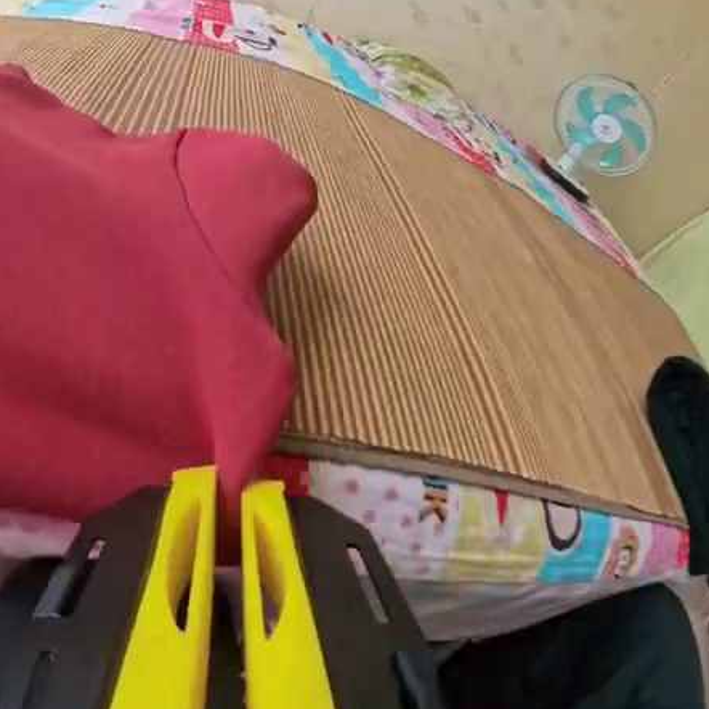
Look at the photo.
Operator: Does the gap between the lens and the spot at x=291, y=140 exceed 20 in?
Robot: yep
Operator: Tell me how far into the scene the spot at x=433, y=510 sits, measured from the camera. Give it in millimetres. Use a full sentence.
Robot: In camera coordinates, the spot at x=433, y=510 has a depth of 389 mm.
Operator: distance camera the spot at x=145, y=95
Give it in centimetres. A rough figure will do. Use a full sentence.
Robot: From the lens, the spot at x=145, y=95 is about 62 cm away.
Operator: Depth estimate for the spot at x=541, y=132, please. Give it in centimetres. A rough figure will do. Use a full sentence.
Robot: From the lens, the spot at x=541, y=132 is about 224 cm away.
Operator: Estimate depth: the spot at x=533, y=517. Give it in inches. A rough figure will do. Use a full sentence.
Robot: From the lens, the spot at x=533, y=517 is about 19 in away.
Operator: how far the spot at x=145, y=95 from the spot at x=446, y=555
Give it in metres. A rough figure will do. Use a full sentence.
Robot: Measured in 3D, the distance from the spot at x=145, y=95 to the spot at x=446, y=555 is 0.75 m.
